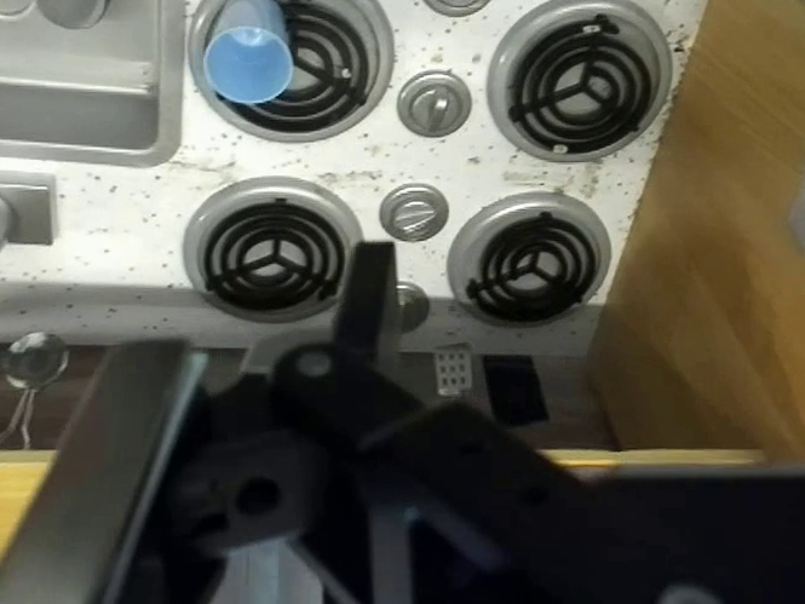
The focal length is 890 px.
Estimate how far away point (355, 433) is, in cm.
9.6
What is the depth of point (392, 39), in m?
0.58
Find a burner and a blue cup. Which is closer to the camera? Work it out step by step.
Burner: pixel (580, 62), depth ≈ 60.9 cm
Blue cup: pixel (246, 58), depth ≈ 49.4 cm
Compare the depths: 49.4 < 60.9
Answer: blue cup
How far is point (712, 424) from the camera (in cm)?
56.4
